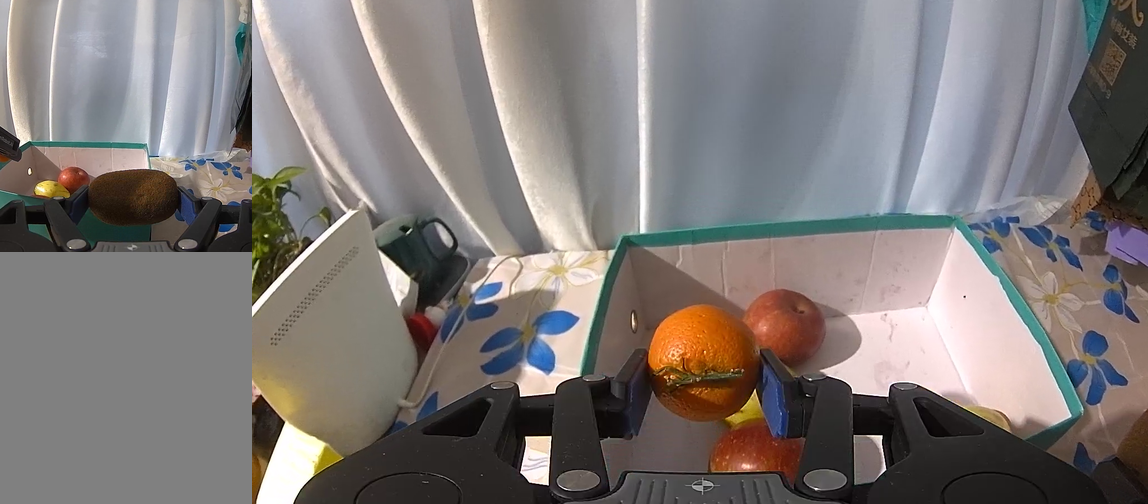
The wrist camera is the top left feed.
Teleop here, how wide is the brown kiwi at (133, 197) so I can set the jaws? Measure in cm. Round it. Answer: 4 centimetres.
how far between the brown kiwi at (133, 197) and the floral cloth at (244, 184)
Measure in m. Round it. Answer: 0.44 metres.
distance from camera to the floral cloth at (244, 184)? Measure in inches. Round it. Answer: 17 inches.
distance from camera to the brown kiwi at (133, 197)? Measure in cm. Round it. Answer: 11 centimetres.
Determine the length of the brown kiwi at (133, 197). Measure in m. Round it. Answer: 0.06 metres.
